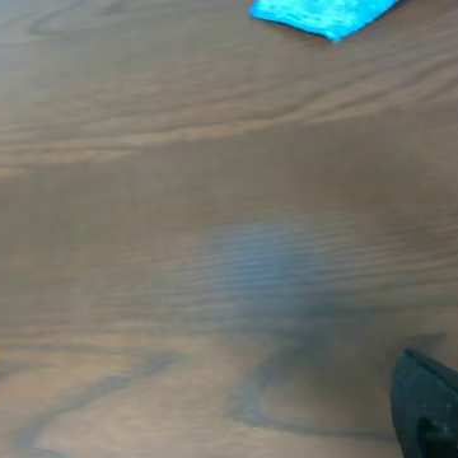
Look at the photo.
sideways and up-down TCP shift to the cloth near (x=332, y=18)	0.132 meters to the right, 0.090 meters up
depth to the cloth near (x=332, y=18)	0.383 meters
